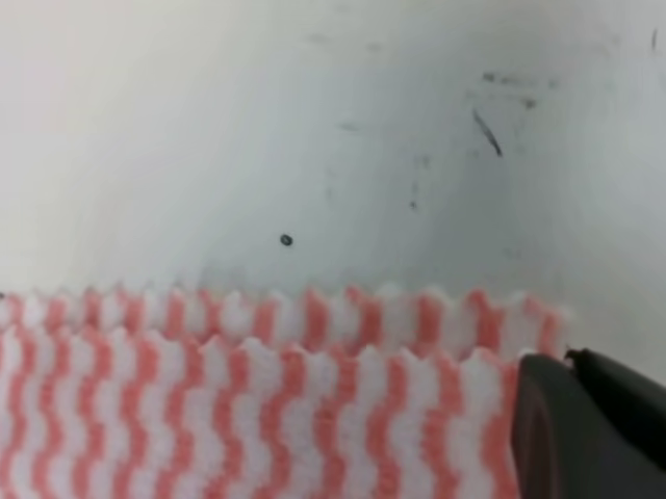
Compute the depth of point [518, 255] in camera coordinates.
15.6 centimeters.
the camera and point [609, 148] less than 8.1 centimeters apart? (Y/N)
N.
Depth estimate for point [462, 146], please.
16.4 centimeters.
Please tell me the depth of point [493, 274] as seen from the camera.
15.7 centimeters.
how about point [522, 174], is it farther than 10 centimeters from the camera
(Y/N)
Y.
